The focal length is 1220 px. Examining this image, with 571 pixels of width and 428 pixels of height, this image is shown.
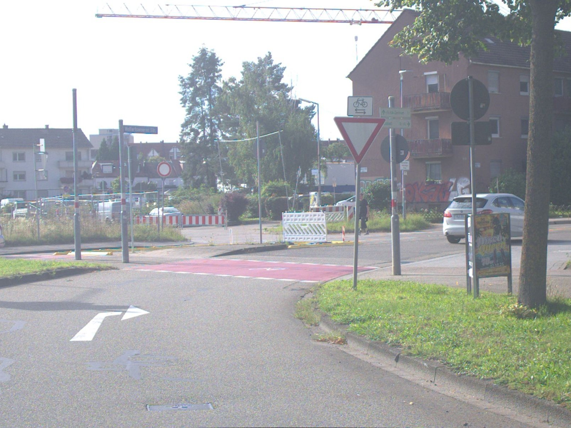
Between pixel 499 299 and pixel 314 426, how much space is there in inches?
366

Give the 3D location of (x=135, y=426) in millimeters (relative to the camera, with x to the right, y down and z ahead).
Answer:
(-1030, 1441, 8367)

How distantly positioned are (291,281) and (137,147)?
1548 cm

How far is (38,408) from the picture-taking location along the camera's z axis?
918 cm

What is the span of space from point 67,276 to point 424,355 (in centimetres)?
1548

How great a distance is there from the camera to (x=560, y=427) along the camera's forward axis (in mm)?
7992

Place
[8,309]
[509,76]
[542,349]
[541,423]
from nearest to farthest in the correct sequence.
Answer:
[541,423] → [542,349] → [8,309] → [509,76]

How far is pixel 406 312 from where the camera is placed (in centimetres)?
1517

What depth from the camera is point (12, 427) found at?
8.46 m

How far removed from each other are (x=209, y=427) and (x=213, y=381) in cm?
199

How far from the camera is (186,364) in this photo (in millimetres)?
11714

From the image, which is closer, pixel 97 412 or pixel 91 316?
pixel 97 412

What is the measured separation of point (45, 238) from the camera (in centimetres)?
4352

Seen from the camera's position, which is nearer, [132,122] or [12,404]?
[12,404]

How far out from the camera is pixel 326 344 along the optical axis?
13189 mm

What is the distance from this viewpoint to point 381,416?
873 centimetres

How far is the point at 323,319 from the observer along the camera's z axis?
15.4 m

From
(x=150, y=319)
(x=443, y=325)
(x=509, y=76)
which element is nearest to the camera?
(x=443, y=325)

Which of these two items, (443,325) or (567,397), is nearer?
(567,397)

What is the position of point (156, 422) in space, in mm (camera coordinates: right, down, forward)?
(-901, 1447, 8524)

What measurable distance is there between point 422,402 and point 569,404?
56.4 inches

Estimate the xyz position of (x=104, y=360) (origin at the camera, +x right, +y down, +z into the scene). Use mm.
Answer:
(-1775, 1420, 11964)

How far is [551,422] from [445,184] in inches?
2687
